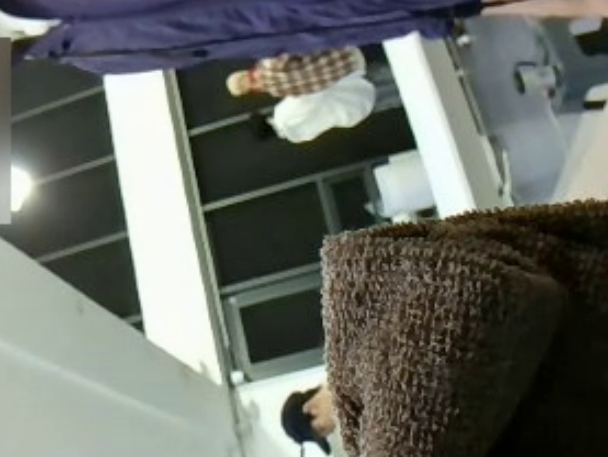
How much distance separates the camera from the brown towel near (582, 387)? Looks like 12 centimetres.
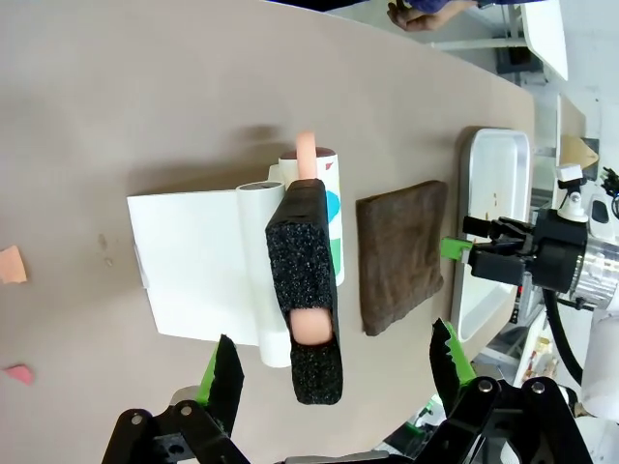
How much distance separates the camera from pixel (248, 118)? Looks like 25 centimetres.
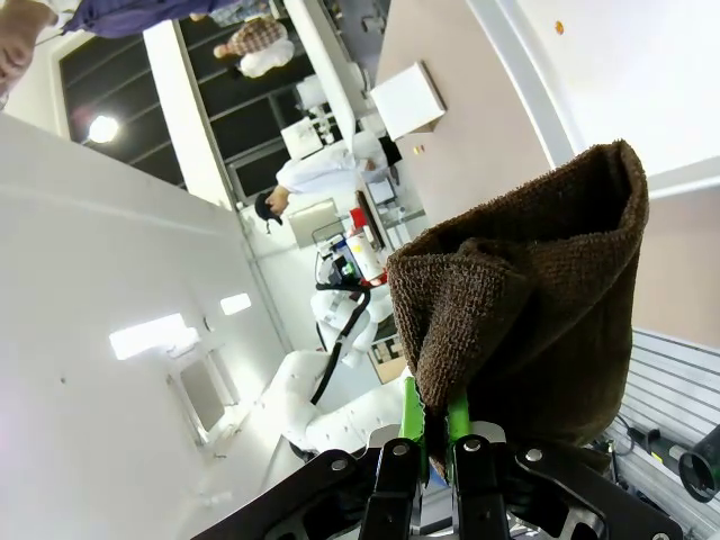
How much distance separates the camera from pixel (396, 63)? Looks like 79 centimetres.
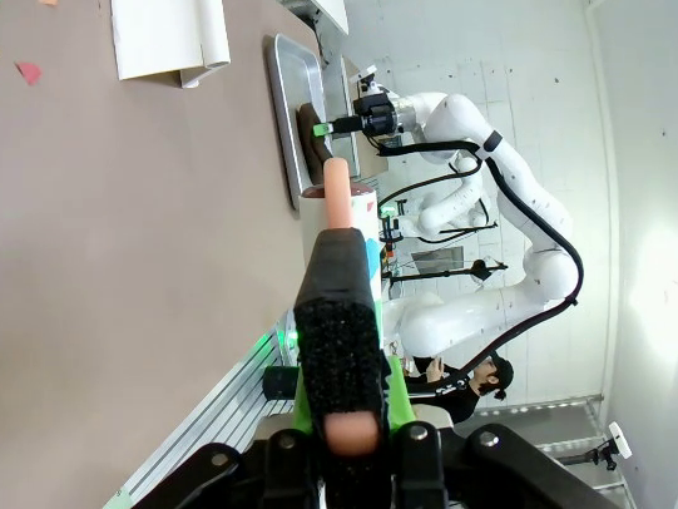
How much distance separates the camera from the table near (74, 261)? Looks like 32 centimetres.
